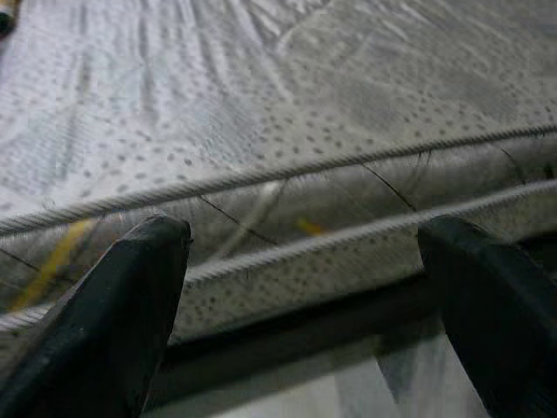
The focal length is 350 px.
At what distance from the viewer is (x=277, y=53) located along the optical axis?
0.43m

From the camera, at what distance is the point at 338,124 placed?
34.5 centimetres

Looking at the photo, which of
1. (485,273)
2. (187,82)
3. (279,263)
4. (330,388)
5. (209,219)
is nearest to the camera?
(485,273)

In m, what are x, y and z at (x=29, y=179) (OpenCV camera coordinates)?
(-0.192, -0.019, 0.272)

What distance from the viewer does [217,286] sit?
31.5 centimetres

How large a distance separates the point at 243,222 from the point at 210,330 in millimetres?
166

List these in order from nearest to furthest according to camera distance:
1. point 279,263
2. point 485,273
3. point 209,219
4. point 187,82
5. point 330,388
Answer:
point 485,273 → point 209,219 → point 279,263 → point 187,82 → point 330,388

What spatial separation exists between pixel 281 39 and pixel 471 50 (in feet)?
0.84

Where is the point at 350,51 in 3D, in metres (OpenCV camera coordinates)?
(0.091, -0.194, 0.448)

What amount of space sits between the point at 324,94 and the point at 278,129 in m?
0.08

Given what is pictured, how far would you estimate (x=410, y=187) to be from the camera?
32.9 cm

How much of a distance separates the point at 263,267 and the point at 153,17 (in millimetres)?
380

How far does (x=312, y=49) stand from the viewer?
0.45m

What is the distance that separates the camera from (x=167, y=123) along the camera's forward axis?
329mm

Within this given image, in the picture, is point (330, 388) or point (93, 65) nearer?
point (93, 65)

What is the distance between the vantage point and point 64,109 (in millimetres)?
333

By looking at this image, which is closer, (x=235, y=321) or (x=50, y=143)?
(x=50, y=143)

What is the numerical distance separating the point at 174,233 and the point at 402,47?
47.6 cm

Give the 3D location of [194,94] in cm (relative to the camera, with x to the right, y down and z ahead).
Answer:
(-8.6, -11.3, 36.3)

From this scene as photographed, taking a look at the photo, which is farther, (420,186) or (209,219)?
(420,186)

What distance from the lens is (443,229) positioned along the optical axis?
0.09 m

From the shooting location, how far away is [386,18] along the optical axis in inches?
20.84
